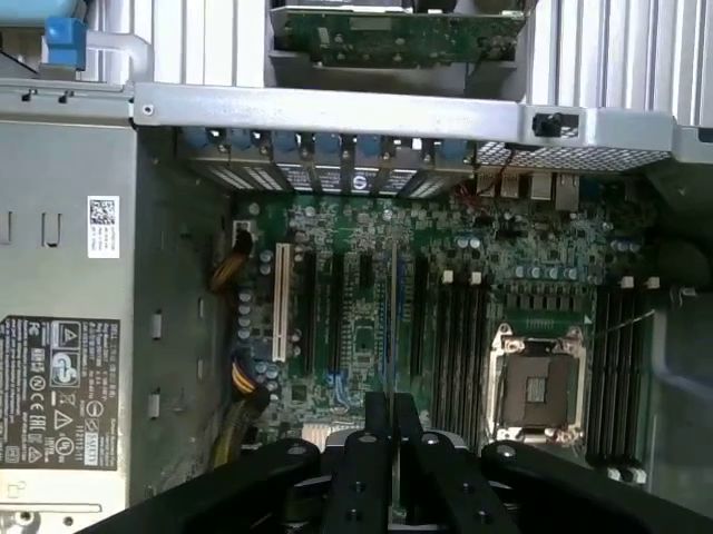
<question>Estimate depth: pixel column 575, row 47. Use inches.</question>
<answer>13.9</answer>
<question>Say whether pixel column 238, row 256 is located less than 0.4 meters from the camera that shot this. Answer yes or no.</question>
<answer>Yes</answer>
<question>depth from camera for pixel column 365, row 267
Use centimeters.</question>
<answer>32.4</answer>
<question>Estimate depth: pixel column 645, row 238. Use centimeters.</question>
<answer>33.8</answer>
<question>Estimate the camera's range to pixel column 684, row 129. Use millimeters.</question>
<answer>199</answer>
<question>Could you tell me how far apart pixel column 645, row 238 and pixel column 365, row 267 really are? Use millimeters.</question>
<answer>220</answer>
